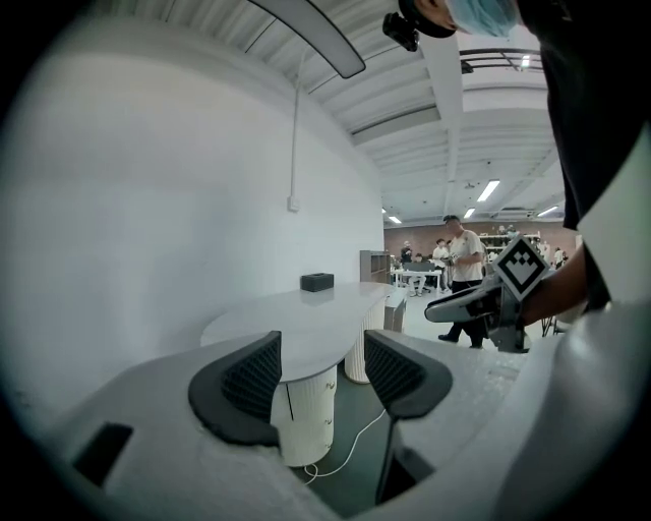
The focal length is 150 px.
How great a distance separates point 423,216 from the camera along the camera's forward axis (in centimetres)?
514.4

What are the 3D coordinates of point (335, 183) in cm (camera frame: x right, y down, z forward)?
(9.4, -72.4, 139.5)

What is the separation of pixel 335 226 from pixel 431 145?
2.090 m

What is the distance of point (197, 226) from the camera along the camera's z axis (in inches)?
22.28

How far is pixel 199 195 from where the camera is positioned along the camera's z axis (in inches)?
22.09

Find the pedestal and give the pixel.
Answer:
[305, 412]

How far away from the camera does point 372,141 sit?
164.4 cm

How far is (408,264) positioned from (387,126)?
11.373 ft

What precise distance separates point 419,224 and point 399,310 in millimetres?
4616

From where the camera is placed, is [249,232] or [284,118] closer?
[249,232]

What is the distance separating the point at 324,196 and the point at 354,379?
1546mm

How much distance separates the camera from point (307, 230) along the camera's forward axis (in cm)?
111.7

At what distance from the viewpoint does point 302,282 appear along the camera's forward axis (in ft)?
3.423

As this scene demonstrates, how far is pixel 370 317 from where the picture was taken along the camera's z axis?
1.003m

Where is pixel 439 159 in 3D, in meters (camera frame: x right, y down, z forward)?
(1.959, -1.701, 1.993)

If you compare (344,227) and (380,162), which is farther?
(380,162)

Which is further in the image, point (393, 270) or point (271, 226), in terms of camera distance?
point (393, 270)

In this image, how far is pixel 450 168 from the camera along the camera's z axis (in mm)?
1956
